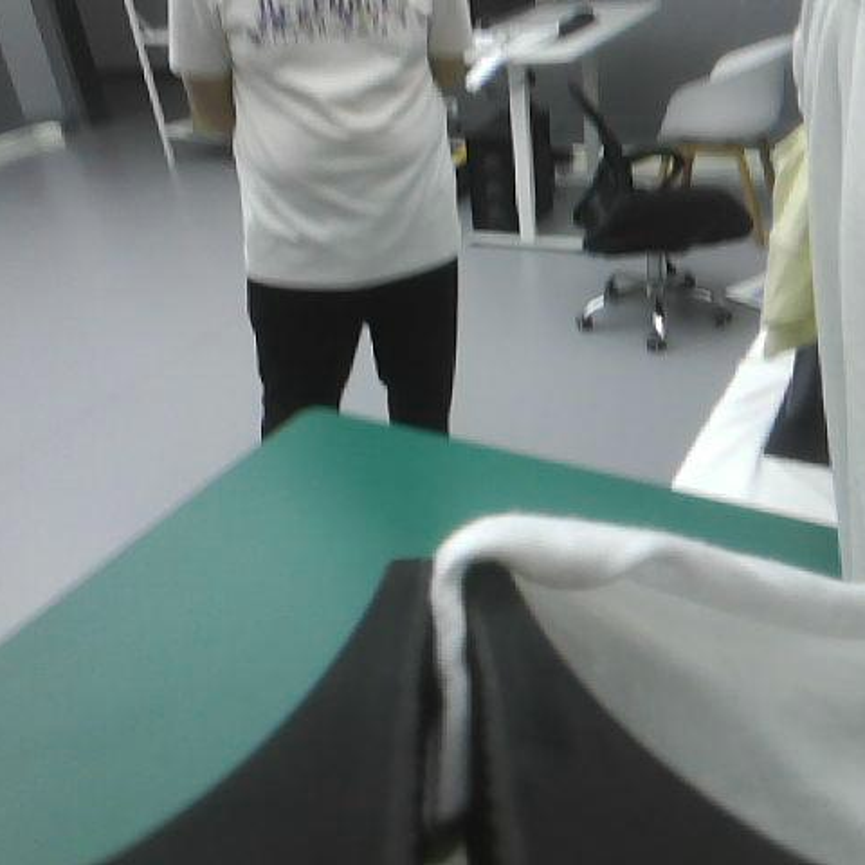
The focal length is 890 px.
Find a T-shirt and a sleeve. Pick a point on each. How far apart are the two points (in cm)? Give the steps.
T-shirt: at (341, 130), depth ~ 138.5 cm
Sleeve: at (197, 44), depth ~ 132.5 cm
Gap across the image ~ 23.2 cm
Depth gap = 138.5 - 132.5 = 6.0 cm
Distance = sqrt(gap across the image**2 + depth gap**2) = sqrt(23.2**2 + 6.0**2) = 24.0 cm
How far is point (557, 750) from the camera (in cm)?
7.4
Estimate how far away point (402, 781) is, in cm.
7.0
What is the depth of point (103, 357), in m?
3.183
